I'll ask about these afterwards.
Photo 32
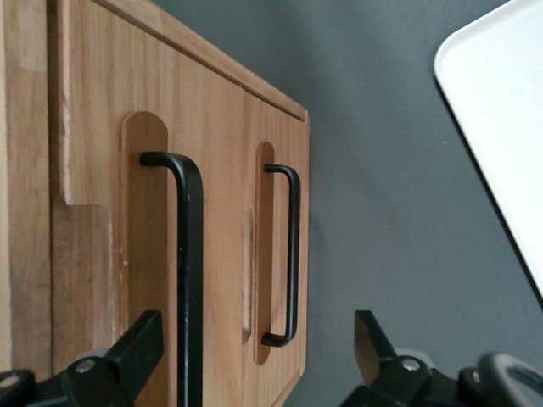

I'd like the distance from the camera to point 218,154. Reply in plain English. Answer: 23.2 centimeters, roughly.
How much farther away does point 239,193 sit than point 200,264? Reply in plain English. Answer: By about 9.5 centimeters.
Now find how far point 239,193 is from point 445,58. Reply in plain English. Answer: It's about 26.8 centimeters.
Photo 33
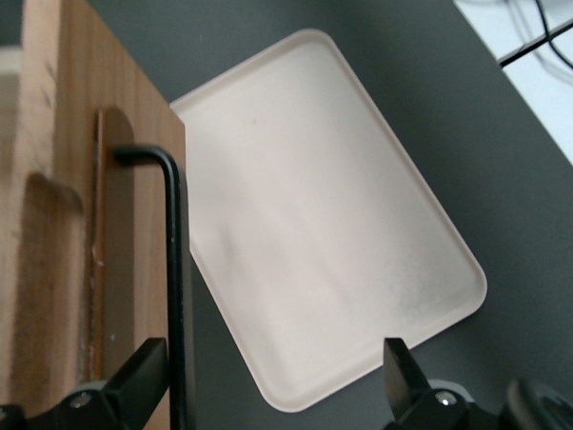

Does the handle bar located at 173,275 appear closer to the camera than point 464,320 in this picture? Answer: yes
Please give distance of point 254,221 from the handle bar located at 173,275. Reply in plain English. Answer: Around 28.1 centimeters.
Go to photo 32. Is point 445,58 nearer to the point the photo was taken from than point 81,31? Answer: no
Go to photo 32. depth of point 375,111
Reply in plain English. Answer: 37.7 centimeters, roughly.
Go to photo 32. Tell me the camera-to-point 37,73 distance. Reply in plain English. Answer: It's about 12.6 centimeters away.
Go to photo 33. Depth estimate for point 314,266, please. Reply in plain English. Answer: It's roughly 41.3 centimeters from the lens.
